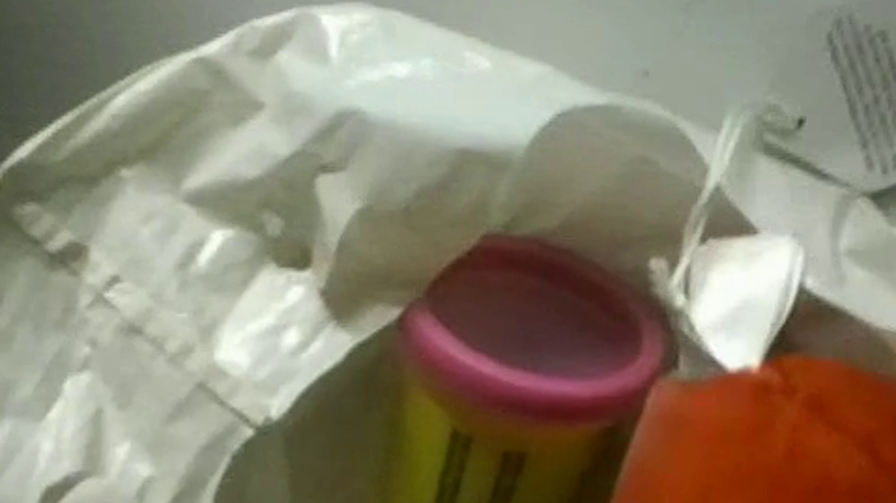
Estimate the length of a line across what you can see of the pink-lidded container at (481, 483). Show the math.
Real size ≈ 4.3 cm
Edge pixels: (399, 359), (587, 479)
Size in pixels = √((587 - 399)² + (479 - 359)²) = 223 px
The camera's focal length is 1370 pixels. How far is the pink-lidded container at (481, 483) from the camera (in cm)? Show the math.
Depth = focal length · real size / size in pixels = 1370 · 4.3 / 223 = 26.4 cm
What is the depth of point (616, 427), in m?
0.257
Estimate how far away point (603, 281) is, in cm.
25.9
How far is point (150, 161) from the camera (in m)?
0.244
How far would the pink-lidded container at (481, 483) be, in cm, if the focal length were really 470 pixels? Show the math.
Depth = focal length · real size / size in pixels = 470 · 4.3 / 223 = 9.1 cm
